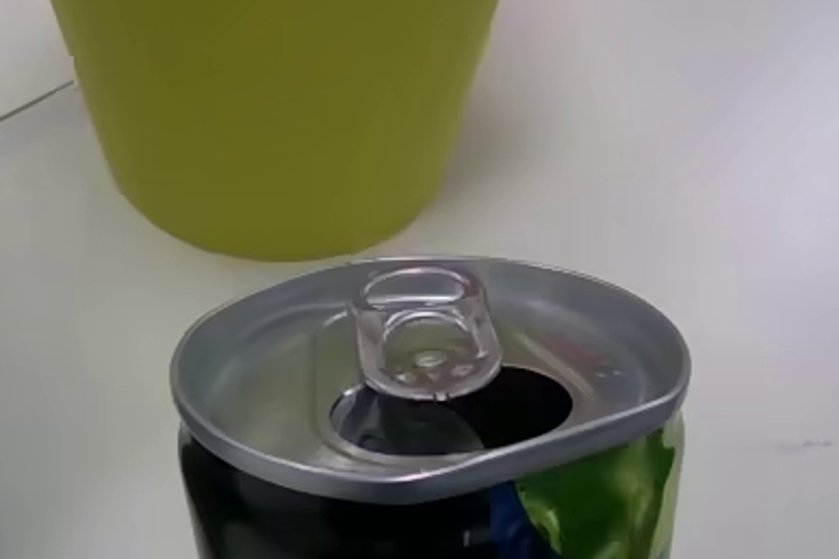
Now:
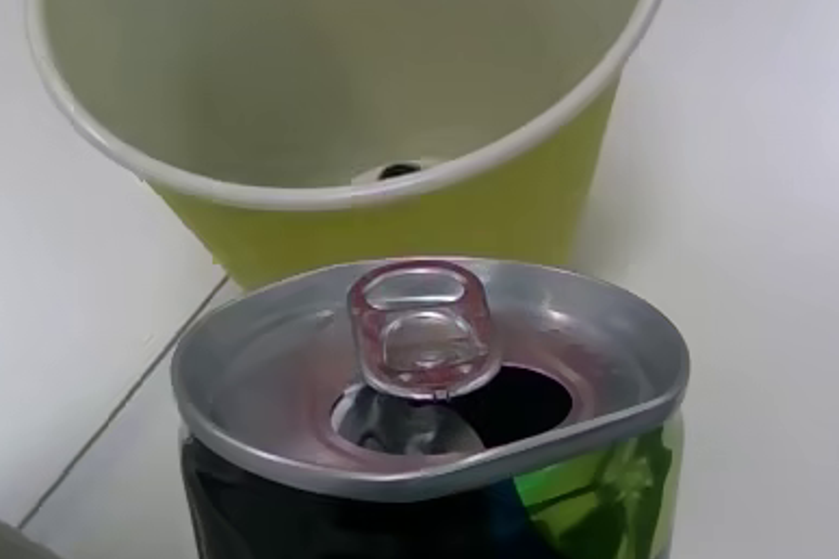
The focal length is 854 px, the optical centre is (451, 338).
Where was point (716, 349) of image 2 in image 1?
[603, 266]
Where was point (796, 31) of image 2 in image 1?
[705, 25]
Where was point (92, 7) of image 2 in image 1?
out of view
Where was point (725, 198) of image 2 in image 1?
[625, 137]
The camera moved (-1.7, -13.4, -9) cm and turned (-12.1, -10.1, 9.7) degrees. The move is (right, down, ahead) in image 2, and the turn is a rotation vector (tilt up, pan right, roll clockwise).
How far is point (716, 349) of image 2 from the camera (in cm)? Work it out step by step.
Same point in image 1: (603, 266)
Lens distortion: small
Corrected for the turn = (603, 266) rotated by (12.1, 10.1, -9.7) degrees = (744, 29)
Parallax in y = 29 - 349 = -320 px
Pixels from centre = 29 - 338 = -309 px
Depth = (focal length · move down - pixels from centre · move ahead) / parallax = (854 · (-13.4) - (-309) · (-9)) / (-320) = (-11443.6 - 2781) / (-320) = -14224.6 / (-320) = 44.5 cm
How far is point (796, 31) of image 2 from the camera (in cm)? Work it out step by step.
Same point in image 1: (705, 25)
Lens distortion: small
Corrected for the turn = (705, 25) rotated by (12.1, 10.1, -9.7) degrees = (836, -296)
Parallax in y = -296 - 31 = -327 px
Pixels from centre = -296 - 338 = -634 px
Depth = (focal length · move down - pixels from centre · move ahead) / parallax = (854 · (-13.4) - (-634) · (-9)) / (-327) = (-11443.6 - 5706) / (-327) = -17149.6 / (-327) = 52.4 cm
